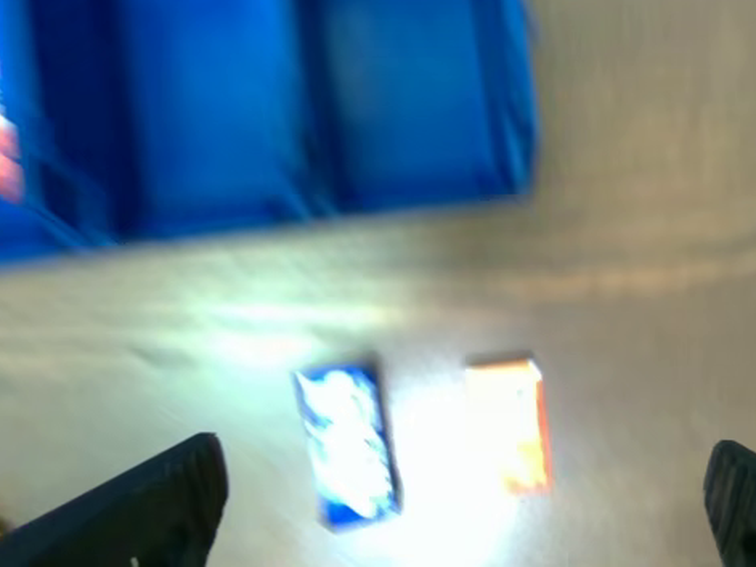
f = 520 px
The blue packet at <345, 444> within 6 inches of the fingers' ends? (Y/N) N
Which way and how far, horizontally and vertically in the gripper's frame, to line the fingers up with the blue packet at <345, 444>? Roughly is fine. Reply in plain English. Move the gripper 3 inches left and 5 inches down.
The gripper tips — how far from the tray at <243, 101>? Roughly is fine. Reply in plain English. 10 inches in a straight line.
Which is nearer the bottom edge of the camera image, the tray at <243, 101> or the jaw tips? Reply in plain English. The jaw tips are nearer the bottom of the camera image than the tray at <243, 101>.
